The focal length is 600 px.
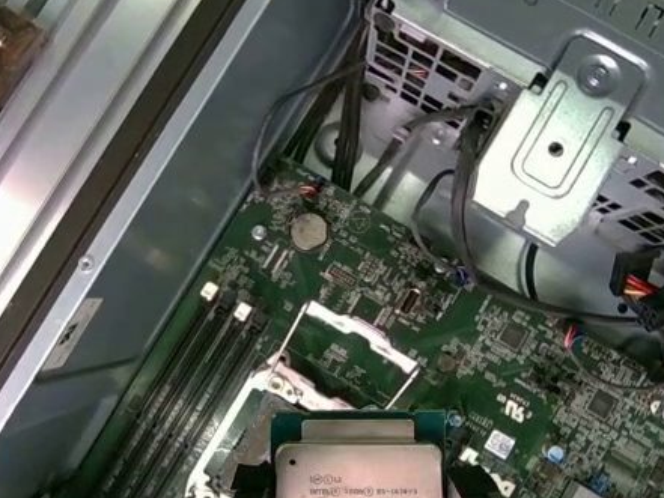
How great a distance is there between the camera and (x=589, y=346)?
1.047ft

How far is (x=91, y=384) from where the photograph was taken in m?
0.264

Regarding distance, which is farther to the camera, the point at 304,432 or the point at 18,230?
the point at 18,230

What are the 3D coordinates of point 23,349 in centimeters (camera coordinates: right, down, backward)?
(-9.2, 3.0, -17.4)

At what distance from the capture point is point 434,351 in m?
0.320

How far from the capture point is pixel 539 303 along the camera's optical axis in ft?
1.034

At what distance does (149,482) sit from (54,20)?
0.926ft

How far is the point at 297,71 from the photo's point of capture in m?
0.296

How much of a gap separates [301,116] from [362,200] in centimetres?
6.3

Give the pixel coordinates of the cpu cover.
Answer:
(360, 339)

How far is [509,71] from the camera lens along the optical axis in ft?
0.827

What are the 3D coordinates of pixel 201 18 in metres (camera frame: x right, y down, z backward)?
(-0.040, -0.071, -0.183)

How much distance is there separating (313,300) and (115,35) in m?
0.206

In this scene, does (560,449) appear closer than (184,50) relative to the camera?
No

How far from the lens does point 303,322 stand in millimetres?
322

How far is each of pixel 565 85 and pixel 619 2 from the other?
0.043 meters

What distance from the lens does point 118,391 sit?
12.23 inches

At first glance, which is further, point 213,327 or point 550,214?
point 213,327
